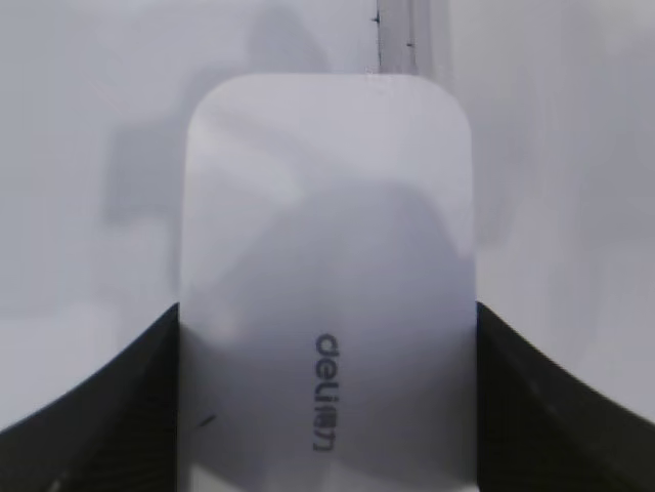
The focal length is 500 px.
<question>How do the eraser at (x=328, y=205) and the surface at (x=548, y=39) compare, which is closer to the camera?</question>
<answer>Of the eraser at (x=328, y=205) and the surface at (x=548, y=39), the lower depth value goes to the eraser at (x=328, y=205).</answer>
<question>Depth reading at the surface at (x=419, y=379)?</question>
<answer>The distance from the camera to the surface at (x=419, y=379) comes out to 10.1 cm.</answer>
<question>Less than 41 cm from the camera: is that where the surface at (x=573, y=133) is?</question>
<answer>Yes</answer>
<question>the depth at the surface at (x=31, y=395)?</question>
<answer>Measured from the camera, the surface at (x=31, y=395) is 15.7 cm away.</answer>
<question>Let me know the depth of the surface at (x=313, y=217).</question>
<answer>Along the camera's viewing axis, the surface at (x=313, y=217) is 10.3 cm out.</answer>
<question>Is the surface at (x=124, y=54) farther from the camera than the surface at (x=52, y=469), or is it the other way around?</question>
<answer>Looking at the surface at (x=124, y=54) and the surface at (x=52, y=469), the one further back is the surface at (x=124, y=54).</answer>
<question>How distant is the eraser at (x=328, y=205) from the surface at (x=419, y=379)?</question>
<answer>The surface at (x=419, y=379) and the eraser at (x=328, y=205) are 4.0 cm apart.</answer>
